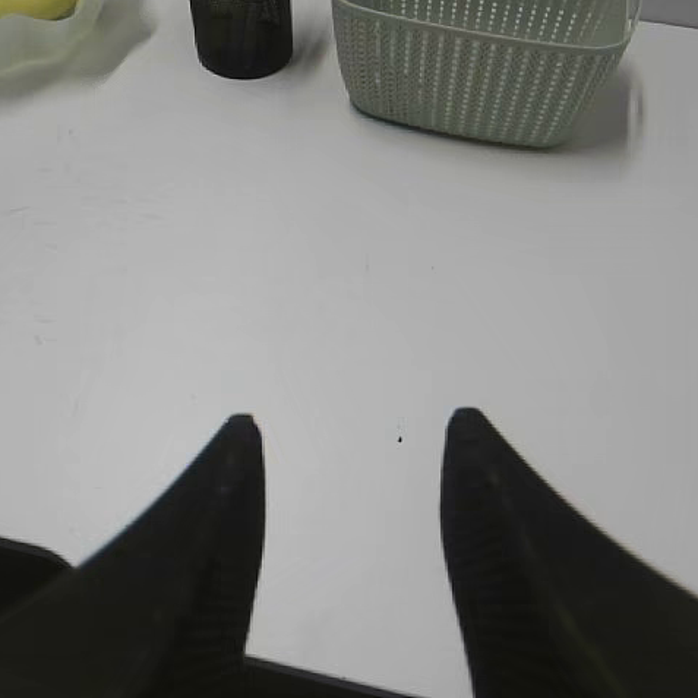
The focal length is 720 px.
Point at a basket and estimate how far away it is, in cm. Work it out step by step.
Position in the image: (505, 69)
Edge pixels: (341, 71), (610, 71)
Size in pixels = 610 - 341 = 269 px
True size ≈ 17.9 cm
Distance = focal length · true size / size in pixels = 720 · 17.9 / 269 = 47.9 cm
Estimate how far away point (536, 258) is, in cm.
44.6
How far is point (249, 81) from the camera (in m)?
0.549
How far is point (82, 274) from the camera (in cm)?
42.8
